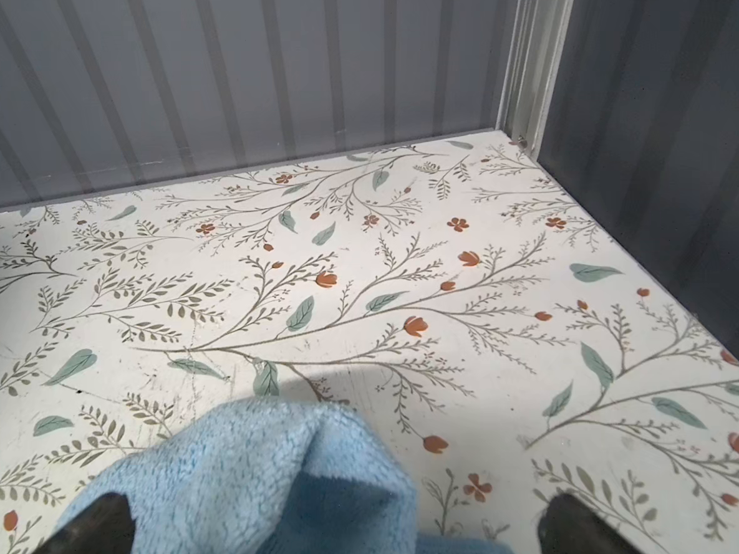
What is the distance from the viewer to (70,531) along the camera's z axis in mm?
72

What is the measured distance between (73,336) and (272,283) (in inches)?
5.47

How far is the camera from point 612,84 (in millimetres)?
368

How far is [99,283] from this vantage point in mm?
311

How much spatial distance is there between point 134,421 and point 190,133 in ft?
0.985

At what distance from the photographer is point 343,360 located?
255 millimetres

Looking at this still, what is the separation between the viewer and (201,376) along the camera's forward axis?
0.816 feet

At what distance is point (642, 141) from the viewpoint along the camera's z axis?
34.8cm

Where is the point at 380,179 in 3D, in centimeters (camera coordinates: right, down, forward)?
(0.8, -8.6, 39.7)

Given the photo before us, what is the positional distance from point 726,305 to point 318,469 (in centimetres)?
30.7

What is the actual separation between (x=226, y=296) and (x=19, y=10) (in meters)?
0.299

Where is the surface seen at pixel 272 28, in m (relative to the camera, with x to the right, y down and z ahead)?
(-0.092, -0.217, 0.386)

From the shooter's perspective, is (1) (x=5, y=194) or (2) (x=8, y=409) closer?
(2) (x=8, y=409)

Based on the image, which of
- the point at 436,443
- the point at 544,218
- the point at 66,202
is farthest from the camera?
the point at 66,202

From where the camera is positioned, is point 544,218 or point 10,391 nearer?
point 10,391

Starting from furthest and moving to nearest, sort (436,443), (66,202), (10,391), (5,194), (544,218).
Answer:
(5,194) → (66,202) → (544,218) → (10,391) → (436,443)

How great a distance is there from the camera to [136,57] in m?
0.376

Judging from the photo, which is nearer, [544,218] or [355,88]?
[544,218]

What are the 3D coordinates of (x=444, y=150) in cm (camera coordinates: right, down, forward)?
(7.3, -11.9, 43.0)

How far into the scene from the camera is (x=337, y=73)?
42.4 cm

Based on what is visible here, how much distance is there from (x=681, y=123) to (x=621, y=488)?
0.808 ft

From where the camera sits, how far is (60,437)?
222 mm

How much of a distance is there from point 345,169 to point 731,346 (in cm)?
32.5
